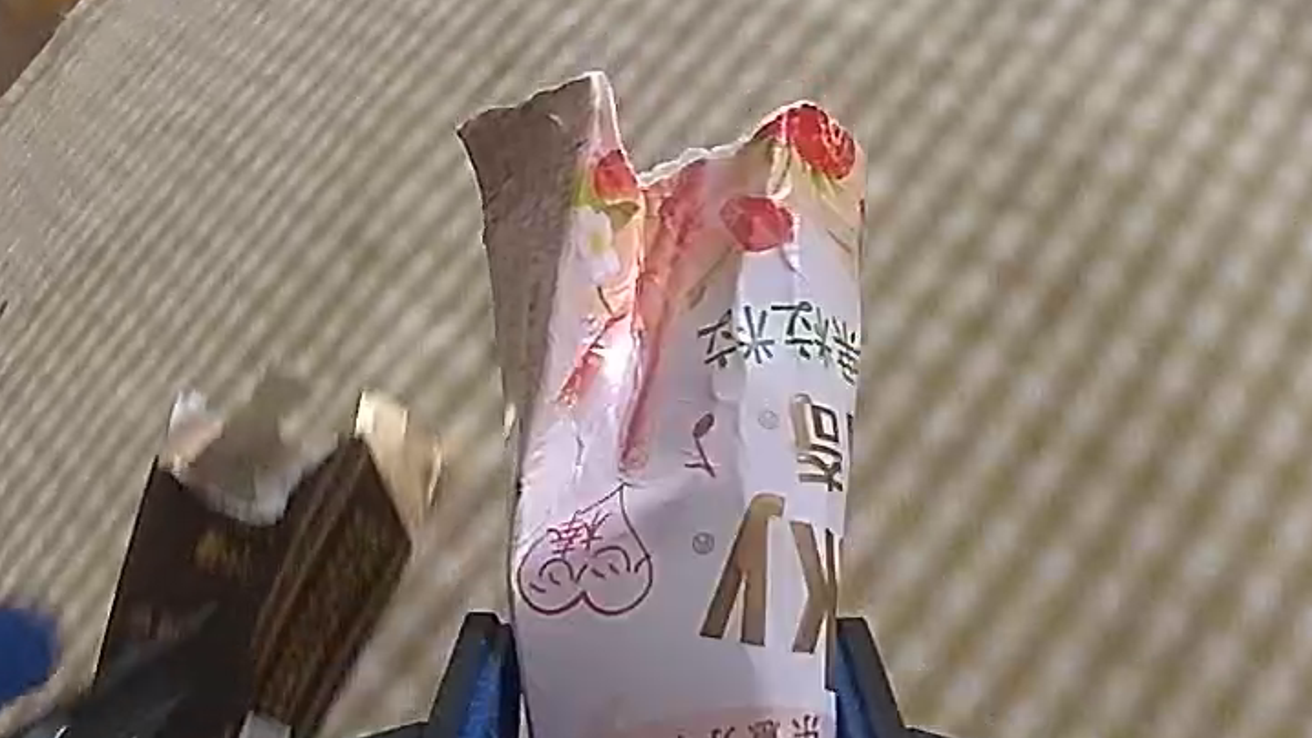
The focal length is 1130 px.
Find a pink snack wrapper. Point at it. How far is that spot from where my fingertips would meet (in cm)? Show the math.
Where the fingertips would meet: at (673, 688), depth ≈ 12.9 cm
Pink snack wrapper: at (684, 501), depth ≈ 10.9 cm
Ahead = object depth − fingertip depth = 10.9 − 12.9 = -2.0 cm
Right of the fingertips ≈ 0.1 cm
Down from the fingertips ≈ -2.5 cm
Total distance = √(ahead² + right² + down²) = √((-2.0)² + 0.1² + (-2.5)²) = 3.2 cm
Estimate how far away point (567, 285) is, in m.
0.12
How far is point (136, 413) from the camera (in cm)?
27.1
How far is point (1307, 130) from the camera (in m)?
0.18
